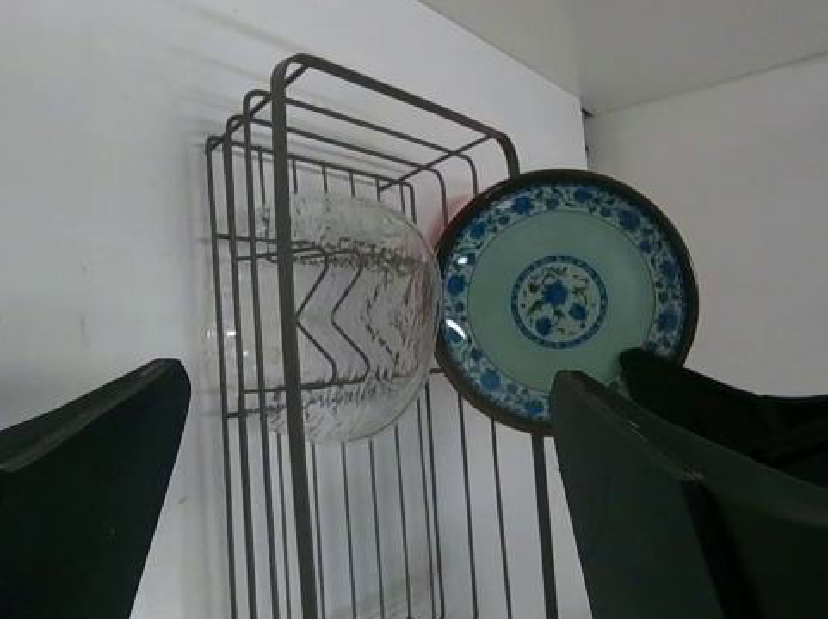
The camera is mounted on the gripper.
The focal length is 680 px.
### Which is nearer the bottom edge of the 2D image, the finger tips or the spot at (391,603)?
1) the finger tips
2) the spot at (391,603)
2

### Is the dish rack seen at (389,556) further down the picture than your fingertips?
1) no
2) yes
2

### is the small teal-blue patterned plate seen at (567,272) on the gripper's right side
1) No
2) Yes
2

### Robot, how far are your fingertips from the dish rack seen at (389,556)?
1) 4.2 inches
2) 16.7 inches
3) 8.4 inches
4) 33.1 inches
2

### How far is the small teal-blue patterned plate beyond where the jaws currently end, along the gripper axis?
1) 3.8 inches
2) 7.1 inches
2

